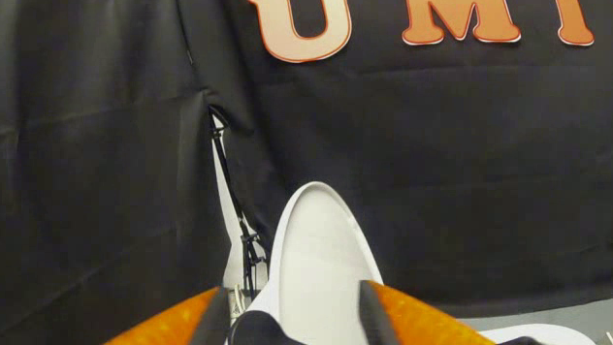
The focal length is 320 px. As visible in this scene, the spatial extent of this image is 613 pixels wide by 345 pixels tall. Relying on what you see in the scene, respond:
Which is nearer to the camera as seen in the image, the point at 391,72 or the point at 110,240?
the point at 110,240

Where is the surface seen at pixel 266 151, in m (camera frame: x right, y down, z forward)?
(-0.152, -0.090, 1.190)

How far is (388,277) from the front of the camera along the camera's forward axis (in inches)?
45.62

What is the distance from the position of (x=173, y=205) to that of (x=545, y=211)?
4.083ft

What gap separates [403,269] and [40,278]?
1.158 metres

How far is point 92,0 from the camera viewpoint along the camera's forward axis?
583mm

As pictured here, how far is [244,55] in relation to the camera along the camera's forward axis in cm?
101.9

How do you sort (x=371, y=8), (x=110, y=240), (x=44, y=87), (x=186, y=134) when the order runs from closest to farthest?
(x=44, y=87), (x=110, y=240), (x=371, y=8), (x=186, y=134)

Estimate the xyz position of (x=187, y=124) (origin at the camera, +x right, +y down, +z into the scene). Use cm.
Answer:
(-39.0, -18.0, 98.4)

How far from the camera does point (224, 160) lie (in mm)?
1169

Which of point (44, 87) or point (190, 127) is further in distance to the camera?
point (190, 127)

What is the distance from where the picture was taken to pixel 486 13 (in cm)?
73.1

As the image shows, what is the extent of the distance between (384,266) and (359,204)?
1.034ft

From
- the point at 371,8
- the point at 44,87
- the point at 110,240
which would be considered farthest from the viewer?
the point at 371,8

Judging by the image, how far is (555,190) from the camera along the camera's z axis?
834 mm

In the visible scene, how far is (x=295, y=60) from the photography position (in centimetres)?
95.2

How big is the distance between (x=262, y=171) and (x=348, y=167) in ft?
1.181

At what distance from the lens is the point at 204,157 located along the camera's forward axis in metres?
1.058

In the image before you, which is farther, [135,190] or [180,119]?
[180,119]

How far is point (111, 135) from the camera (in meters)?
0.710

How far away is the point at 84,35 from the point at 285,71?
2.075 ft

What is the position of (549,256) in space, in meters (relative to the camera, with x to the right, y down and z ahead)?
(0.924, 0.371, 0.906)

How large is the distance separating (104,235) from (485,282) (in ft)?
4.240
